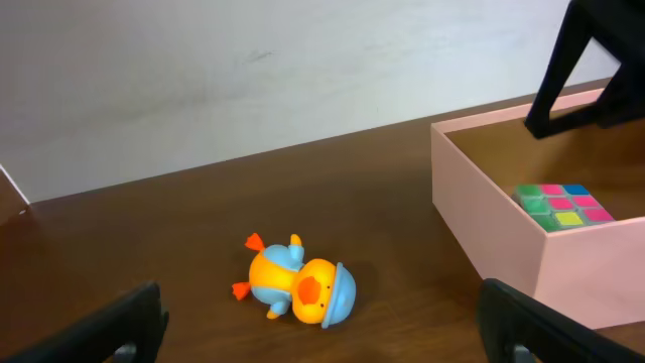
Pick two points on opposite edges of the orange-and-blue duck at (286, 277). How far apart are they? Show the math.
Physical size ≈ 9.7 cm
Edge pixels: (250, 266), (354, 298)
Apparent size = √((354 − 250)² + (298 − 266)²) = 109 px
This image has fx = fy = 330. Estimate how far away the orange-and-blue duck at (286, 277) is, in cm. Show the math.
Depth = focal length × physical size / apparent size = 330 × 9.7 / 109 = 29.4 cm
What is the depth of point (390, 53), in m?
0.565
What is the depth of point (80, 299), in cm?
36.7
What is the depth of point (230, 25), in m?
0.520
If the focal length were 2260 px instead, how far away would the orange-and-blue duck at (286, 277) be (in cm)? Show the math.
Depth = focal length × physical size / apparent size = 2260 × 9.7 / 109 = 201.1 cm
